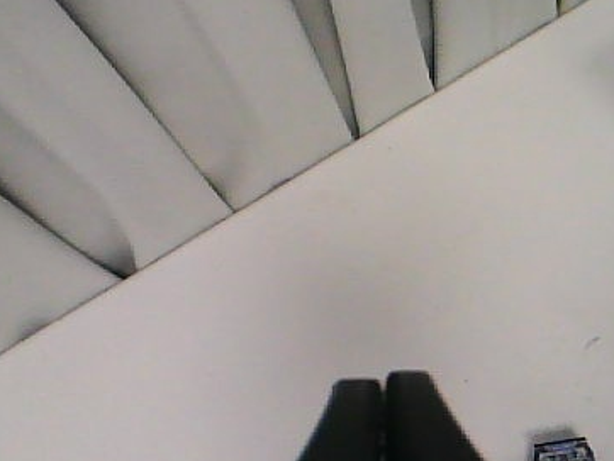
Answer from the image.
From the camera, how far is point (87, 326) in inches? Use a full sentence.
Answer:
Point (87, 326) lies at roughly 25.3 inches from the camera.
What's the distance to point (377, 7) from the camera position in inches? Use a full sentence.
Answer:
Measured from the camera, point (377, 7) is 22.2 inches away.
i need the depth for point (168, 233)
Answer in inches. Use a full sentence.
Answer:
Along the camera's viewing axis, point (168, 233) is 25.8 inches out.
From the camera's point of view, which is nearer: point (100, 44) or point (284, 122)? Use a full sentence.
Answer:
Between point (100, 44) and point (284, 122), the one that comes first in depth is point (100, 44).
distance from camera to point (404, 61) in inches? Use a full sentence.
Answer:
Measured from the camera, point (404, 61) is 24.9 inches away.
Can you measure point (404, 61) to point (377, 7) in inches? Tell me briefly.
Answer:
Straight-line distance, point (404, 61) to point (377, 7): 3.0 inches.
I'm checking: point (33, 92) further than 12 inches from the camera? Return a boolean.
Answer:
True
